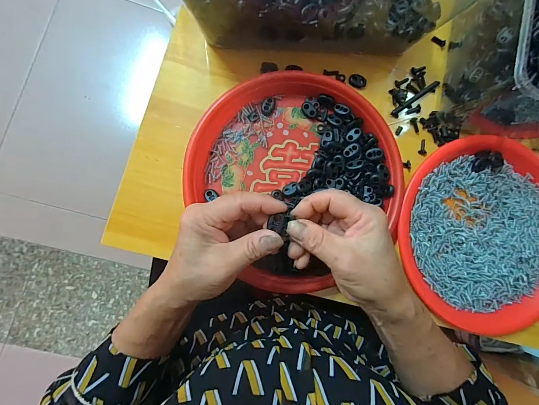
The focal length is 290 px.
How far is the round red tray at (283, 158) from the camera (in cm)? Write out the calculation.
Endpoints: (292, 70), (292, 294)
Real size ≈ 25.3 cm
Apparent size = 294 - 70 = 224 px
Distance from the camera = focal length × real size / apparent size = 290 × 25.3 / 224 = 32.8 cm
